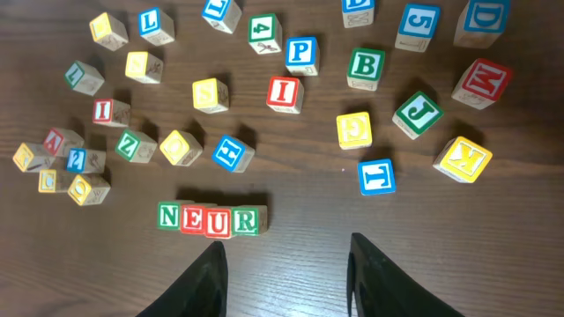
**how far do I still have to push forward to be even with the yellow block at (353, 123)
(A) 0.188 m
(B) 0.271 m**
(A)

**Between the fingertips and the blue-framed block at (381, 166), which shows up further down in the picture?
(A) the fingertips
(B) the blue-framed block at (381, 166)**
(A)

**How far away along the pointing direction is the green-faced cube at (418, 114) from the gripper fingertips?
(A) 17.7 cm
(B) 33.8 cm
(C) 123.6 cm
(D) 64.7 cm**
(A)

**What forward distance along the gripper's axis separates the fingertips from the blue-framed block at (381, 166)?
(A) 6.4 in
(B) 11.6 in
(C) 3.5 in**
(A)

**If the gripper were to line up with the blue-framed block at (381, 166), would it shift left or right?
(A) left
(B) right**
(B)

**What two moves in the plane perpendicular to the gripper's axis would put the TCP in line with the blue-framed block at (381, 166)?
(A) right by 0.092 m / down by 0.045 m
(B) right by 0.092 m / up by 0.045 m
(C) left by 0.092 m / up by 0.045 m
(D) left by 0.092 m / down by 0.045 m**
(A)

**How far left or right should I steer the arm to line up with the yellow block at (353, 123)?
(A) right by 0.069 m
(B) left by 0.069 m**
(A)

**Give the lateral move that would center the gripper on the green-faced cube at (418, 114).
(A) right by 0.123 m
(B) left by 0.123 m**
(A)

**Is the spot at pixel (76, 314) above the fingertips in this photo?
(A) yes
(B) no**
(B)

